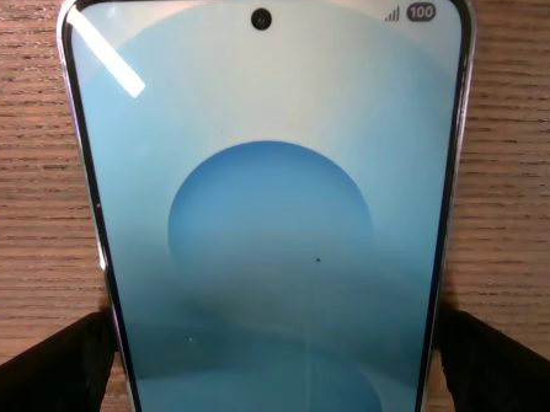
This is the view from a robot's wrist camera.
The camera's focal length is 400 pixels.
1. How far from the tips of my gripper is the phone seen at [271, 191]?
approx 39 mm
